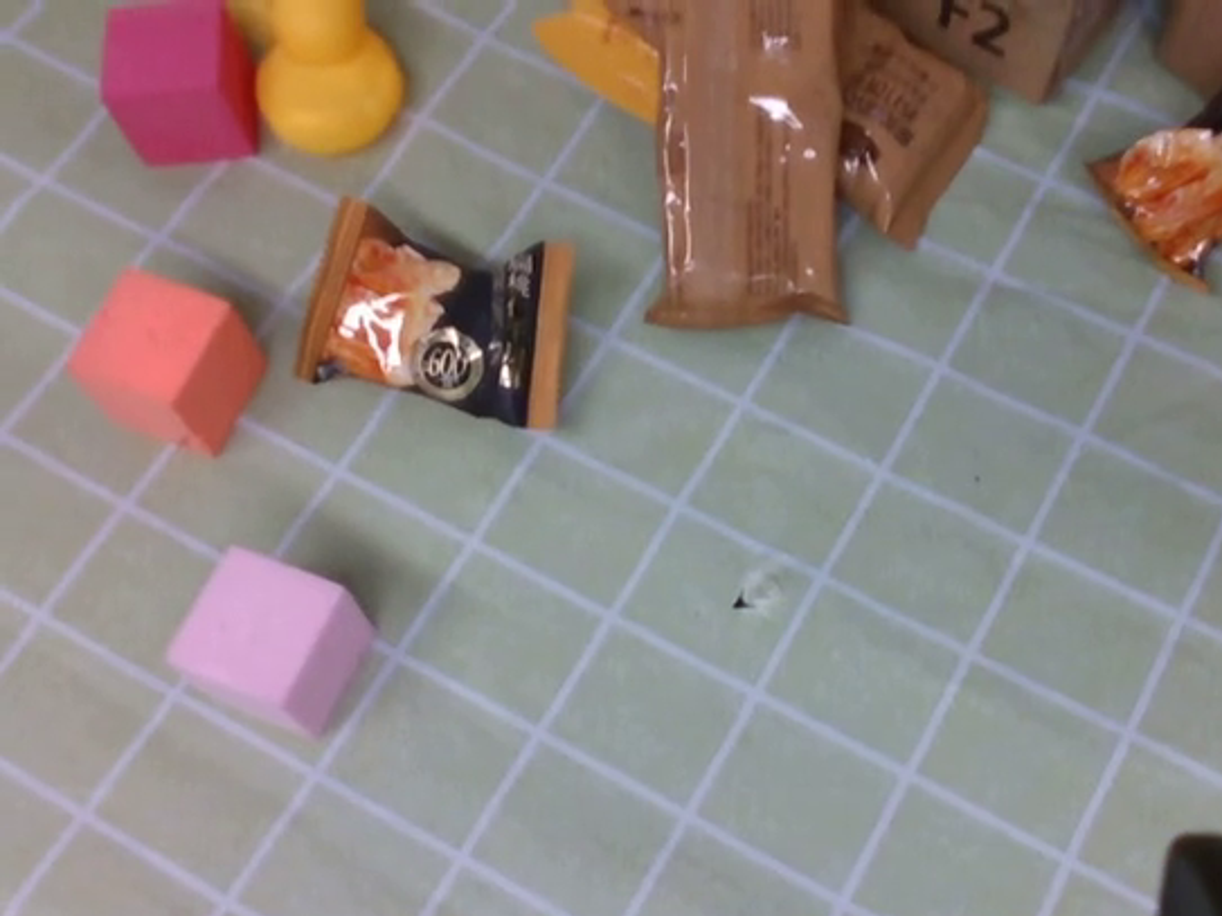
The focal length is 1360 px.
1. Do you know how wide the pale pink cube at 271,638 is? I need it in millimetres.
47 mm, roughly.
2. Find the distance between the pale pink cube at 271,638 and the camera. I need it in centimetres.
36.4 cm, roughly.
